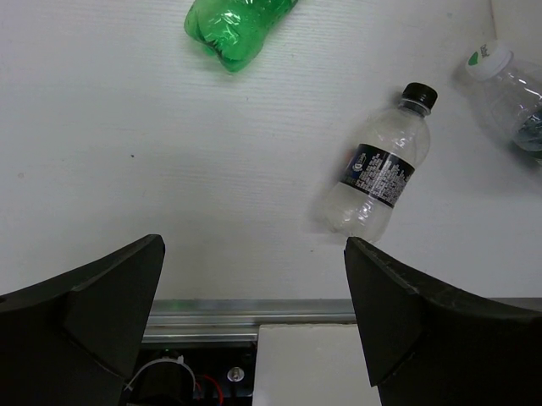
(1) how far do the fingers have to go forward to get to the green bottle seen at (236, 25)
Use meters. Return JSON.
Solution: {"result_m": 0.189}
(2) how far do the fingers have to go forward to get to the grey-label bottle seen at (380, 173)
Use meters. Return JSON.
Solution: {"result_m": 0.124}
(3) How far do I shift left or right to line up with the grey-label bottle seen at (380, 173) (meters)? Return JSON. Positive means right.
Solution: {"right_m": 0.105}
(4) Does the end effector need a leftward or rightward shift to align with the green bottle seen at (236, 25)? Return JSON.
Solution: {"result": "left"}
